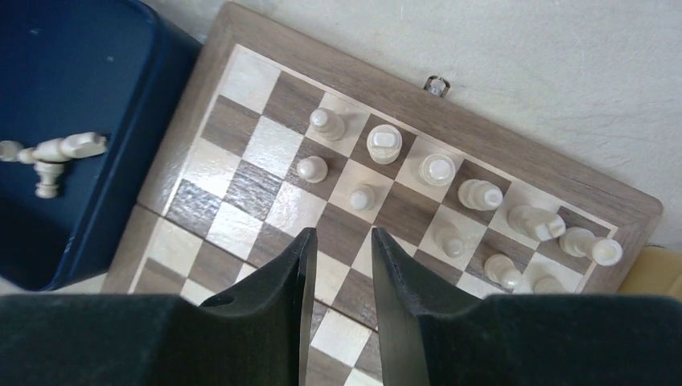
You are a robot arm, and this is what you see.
How far forward, along the gripper's axis, is the board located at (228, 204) from the tips of the jaws? No need to be exact. Reply in plain English. About 2 inches along the axis.
How much left-right adjustment before the fingers are lined up with the board? No need to be exact. Reply in plain English. Close to 3 inches to the left.
Checking alignment with the dark blue tray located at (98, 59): does the arm go left or right? Reply in plain English. left
the depth at the dark blue tray? No need to be exact. Reply in plain English. Roughly 10 inches.
